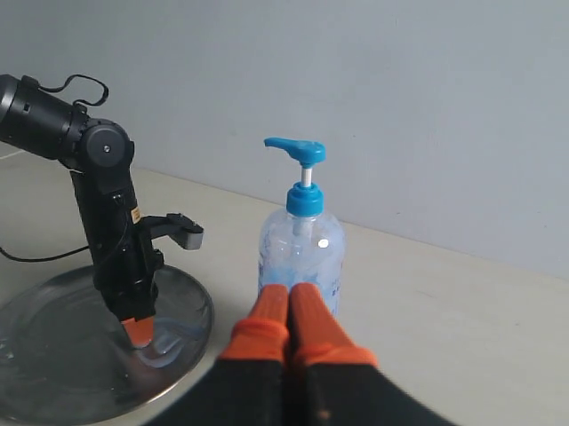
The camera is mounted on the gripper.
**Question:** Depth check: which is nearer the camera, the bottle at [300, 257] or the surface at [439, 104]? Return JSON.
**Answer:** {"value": "bottle at [300, 257]"}

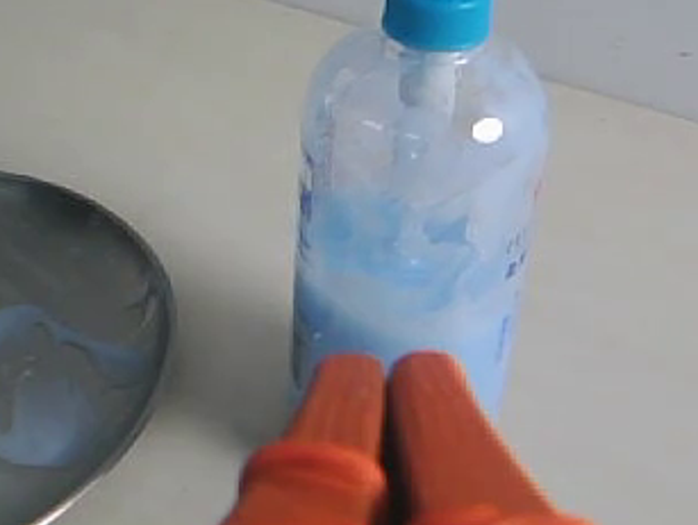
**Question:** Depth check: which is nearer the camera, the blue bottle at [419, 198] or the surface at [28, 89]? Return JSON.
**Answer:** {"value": "blue bottle at [419, 198]"}

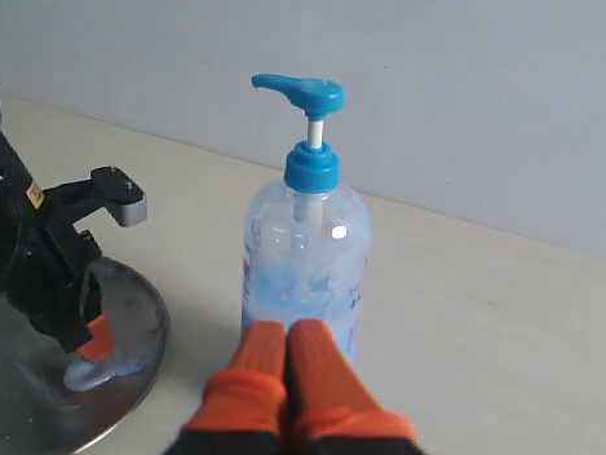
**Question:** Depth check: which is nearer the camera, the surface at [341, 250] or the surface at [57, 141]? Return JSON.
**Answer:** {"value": "surface at [341, 250]"}

